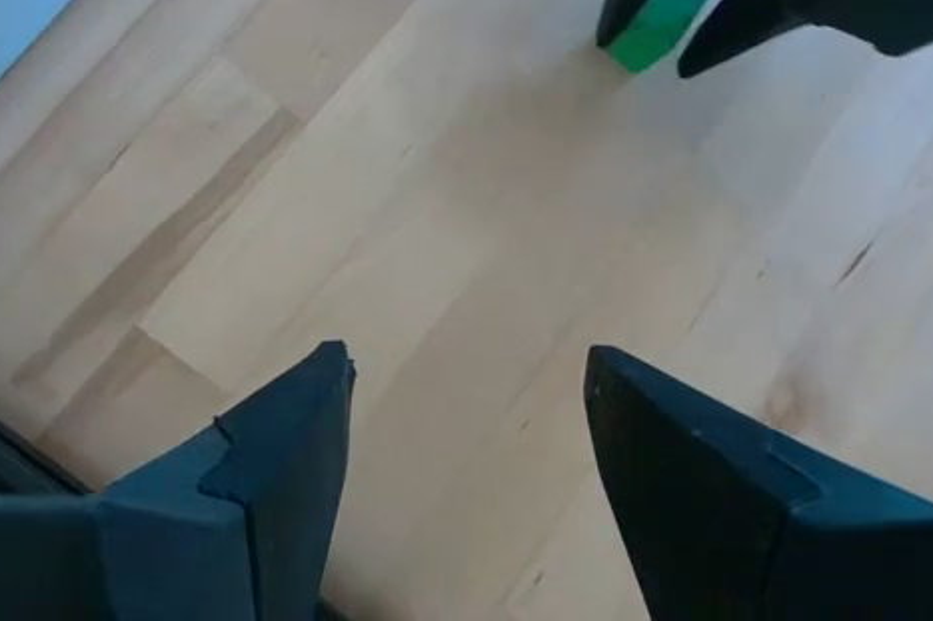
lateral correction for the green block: 90 mm to the right
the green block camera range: 265 mm
